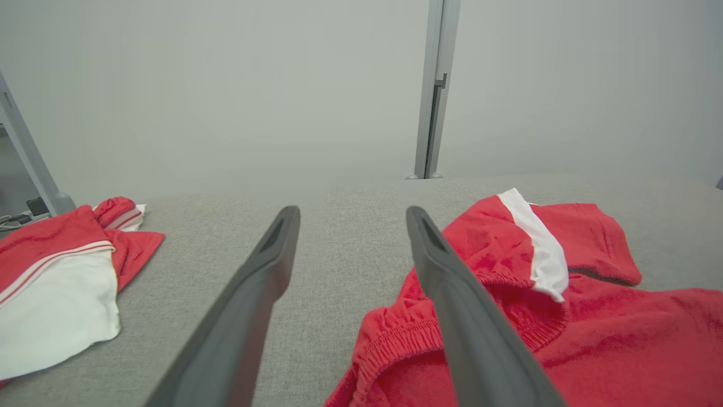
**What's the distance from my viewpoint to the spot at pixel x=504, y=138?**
743 mm.

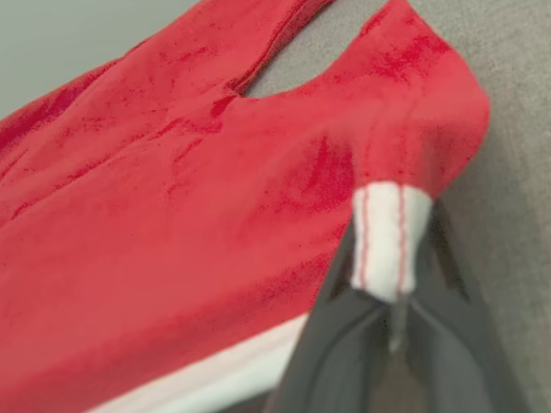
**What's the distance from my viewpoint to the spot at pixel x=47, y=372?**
181 mm.

